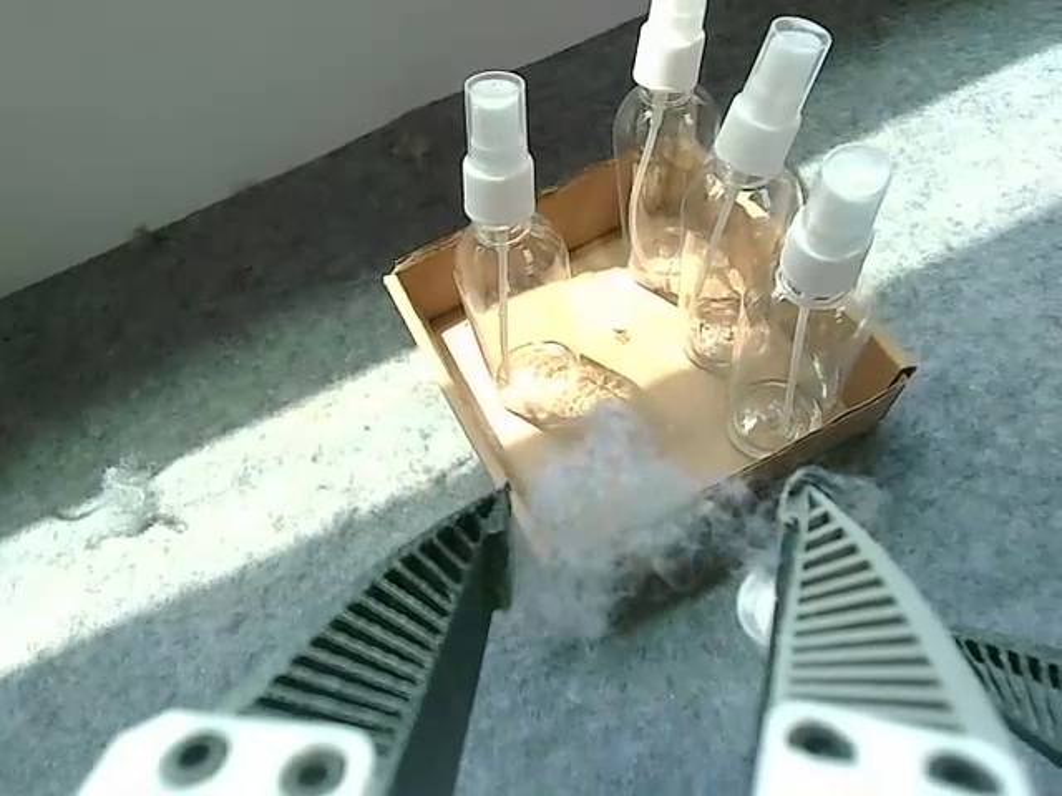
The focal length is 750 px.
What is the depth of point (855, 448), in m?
0.29
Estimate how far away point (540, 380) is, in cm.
30.1
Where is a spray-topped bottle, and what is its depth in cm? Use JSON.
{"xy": [510, 257], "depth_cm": 23.3}
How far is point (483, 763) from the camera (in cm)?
25.6
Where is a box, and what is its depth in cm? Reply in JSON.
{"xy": [633, 339], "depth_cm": 32.2}
